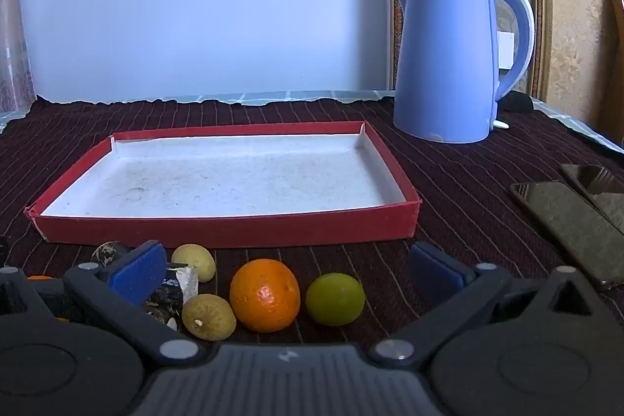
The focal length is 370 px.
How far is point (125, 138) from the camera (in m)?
0.428
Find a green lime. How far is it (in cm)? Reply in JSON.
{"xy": [333, 296], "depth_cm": 19.3}
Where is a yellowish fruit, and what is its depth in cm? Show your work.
Position in the image: (196, 256)
Endpoints: (177, 247), (214, 273)
Span in the image = √((214 - 177)² + (273 - 247)²) = 45 px
Actual span ≈ 3.1 cm
Distance = focal length × actual span / span in the image = 370 × 3.1 / 45 = 25.5 cm
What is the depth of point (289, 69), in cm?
97.3
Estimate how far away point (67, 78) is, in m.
1.080
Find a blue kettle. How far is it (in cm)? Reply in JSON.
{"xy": [448, 87], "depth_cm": 45.1}
